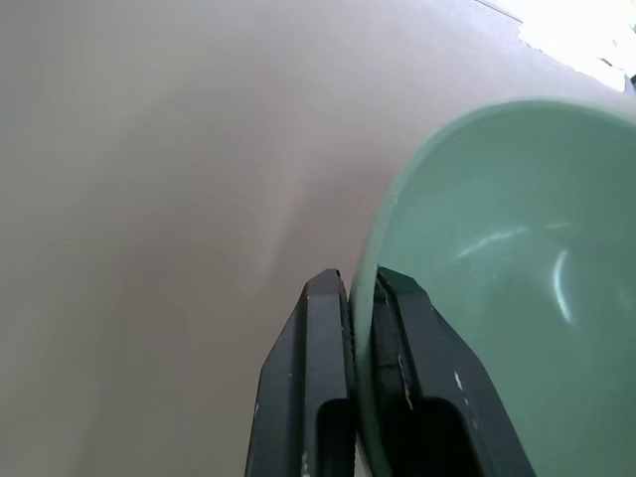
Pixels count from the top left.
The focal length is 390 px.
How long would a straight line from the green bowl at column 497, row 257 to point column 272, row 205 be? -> 8.0 cm
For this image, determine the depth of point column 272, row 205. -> 14.7 cm
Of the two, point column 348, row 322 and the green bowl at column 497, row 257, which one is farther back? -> the green bowl at column 497, row 257
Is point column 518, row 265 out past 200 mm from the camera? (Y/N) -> N
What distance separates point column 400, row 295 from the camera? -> 7.3 cm
